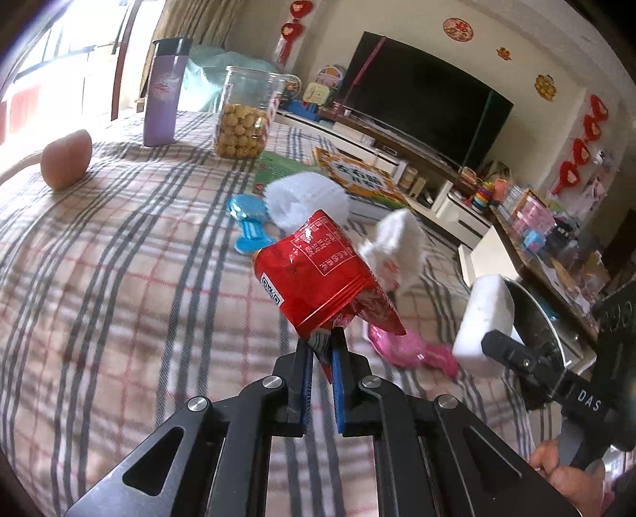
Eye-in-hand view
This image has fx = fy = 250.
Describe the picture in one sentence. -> A black gripper holds a red wrapper over a plaid cloth with a jar, a bottle and other items on it, in a room with a TV on the wall side.
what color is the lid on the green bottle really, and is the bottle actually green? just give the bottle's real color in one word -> Purple
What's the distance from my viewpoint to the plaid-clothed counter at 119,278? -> 0.143 metres
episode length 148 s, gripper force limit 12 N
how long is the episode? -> 148 s
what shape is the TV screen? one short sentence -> The TV screen is a wide rectangle.
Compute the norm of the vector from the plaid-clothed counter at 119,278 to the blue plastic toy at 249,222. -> 0.133 metres
